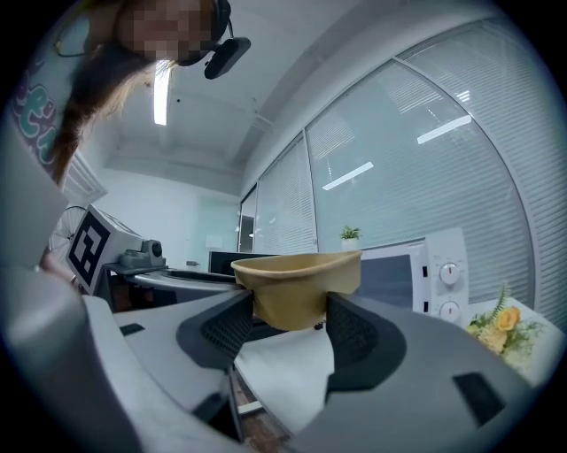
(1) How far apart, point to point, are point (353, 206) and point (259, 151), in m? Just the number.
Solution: 2.226
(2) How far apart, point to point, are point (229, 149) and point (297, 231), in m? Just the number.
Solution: 2.587
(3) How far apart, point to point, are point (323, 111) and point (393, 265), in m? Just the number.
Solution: 1.383
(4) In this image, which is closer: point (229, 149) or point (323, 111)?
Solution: point (323, 111)
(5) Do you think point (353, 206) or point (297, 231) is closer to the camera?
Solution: point (353, 206)
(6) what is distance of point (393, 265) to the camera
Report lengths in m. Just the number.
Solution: 0.314
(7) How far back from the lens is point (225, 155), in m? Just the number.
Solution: 2.676
